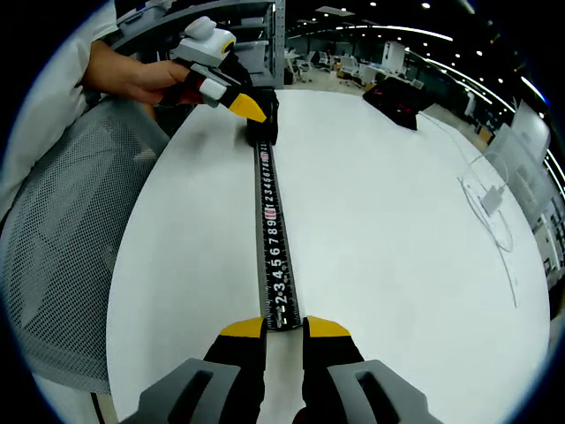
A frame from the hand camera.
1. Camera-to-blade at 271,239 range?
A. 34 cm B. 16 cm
B
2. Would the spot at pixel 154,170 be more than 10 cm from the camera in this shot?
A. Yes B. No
A
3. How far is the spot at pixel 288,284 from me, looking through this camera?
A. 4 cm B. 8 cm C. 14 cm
C
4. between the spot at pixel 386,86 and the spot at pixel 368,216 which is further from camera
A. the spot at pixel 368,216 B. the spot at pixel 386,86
B
